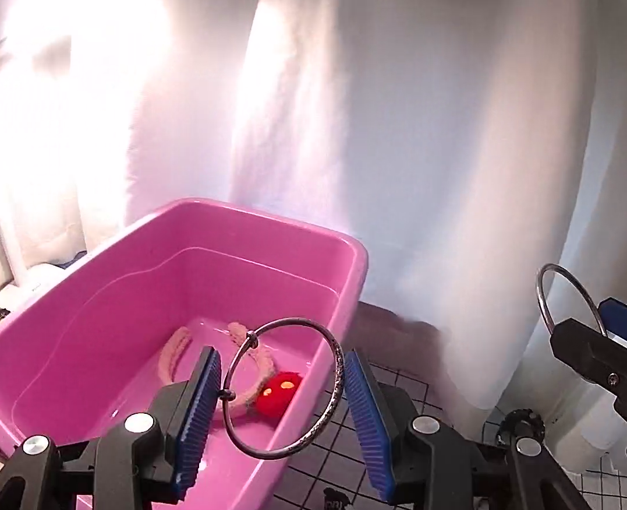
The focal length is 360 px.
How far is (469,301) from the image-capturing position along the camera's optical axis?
354 millimetres

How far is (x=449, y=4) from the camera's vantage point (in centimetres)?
25.7

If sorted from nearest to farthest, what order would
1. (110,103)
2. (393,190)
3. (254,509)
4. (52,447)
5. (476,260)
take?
(52,447) → (254,509) → (476,260) → (393,190) → (110,103)

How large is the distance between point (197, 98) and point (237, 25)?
95mm

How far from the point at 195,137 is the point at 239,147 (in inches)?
2.23

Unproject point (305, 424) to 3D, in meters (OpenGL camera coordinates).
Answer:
(-0.004, -0.101, -0.198)

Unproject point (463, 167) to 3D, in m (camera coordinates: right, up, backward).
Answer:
(0.158, 0.091, -0.343)

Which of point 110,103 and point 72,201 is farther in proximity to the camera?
point 72,201

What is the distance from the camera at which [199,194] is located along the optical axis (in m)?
0.431

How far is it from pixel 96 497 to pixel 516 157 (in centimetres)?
33.1

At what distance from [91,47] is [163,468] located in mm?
509

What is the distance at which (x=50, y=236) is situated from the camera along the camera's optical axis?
51.5 centimetres

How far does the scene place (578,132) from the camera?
0.203 metres

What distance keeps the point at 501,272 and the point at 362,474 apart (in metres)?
0.257

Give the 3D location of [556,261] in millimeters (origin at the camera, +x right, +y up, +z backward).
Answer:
(206, -4, -252)

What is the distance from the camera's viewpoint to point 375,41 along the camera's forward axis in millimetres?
281

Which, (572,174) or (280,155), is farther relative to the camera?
(280,155)

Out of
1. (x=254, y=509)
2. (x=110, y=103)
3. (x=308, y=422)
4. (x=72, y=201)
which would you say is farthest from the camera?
(x=72, y=201)

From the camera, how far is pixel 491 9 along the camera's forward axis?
247 millimetres

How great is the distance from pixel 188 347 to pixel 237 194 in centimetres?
21.5

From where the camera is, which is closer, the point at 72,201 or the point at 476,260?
the point at 476,260

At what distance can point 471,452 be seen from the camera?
0.065 meters

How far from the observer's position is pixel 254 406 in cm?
36.9
